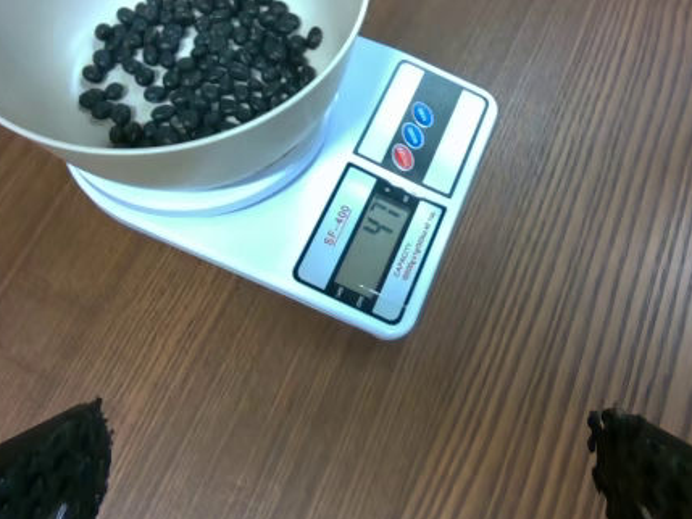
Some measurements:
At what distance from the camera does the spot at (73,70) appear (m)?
0.259

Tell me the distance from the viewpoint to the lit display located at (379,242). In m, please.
0.257

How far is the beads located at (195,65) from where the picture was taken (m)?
0.260

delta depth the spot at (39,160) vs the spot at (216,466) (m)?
0.052

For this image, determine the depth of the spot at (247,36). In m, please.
0.262

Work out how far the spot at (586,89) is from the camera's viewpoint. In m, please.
0.312

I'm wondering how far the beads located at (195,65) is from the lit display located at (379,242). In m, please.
0.126

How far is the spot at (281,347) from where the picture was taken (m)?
0.259

